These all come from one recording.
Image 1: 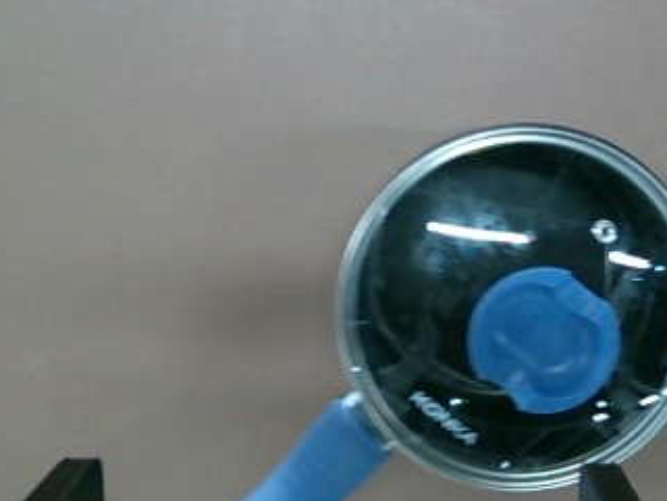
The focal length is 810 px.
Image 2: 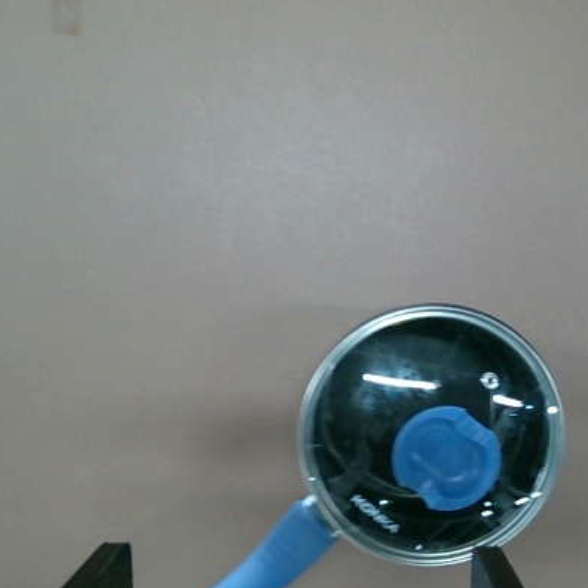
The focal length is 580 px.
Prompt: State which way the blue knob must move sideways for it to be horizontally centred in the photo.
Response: left

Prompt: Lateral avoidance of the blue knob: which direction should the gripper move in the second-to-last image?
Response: left

